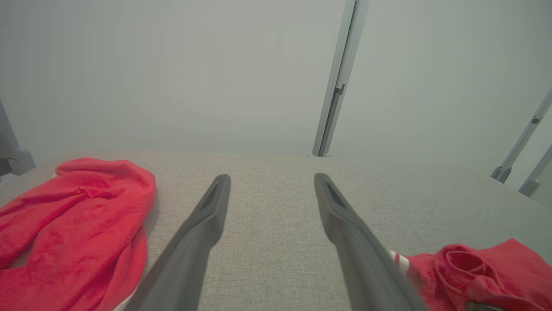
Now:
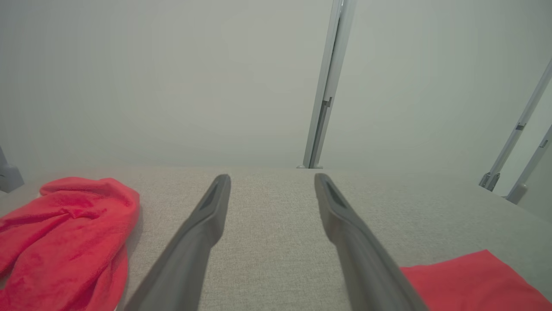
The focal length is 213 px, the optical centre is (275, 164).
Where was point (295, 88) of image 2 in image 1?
[307, 74]
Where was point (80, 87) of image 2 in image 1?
[90, 70]
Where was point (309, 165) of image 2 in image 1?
[319, 153]
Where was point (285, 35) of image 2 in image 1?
[299, 17]
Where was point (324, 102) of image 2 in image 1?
[336, 89]
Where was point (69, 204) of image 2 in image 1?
[85, 185]
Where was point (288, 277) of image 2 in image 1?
[306, 261]
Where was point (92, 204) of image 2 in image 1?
[108, 185]
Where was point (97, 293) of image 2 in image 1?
[118, 271]
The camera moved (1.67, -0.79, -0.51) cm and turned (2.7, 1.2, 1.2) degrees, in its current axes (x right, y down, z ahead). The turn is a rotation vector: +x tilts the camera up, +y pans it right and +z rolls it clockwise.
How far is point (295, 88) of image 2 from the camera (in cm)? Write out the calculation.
Same point in image 1: (307, 74)
Lens distortion: small
Corrected for the turn = (307, 74) rotated by (-2.7, -1.2, -1.2) degrees = (300, 85)
Disparity in x = 300 - 295 = 5 px, too small to triangulate
Depth by eye ≈ 69.0 cm
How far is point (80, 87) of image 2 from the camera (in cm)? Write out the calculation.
Same point in image 1: (90, 70)
Lens distortion: too large to triangulate
Depth by eye ≈ 56.6 cm
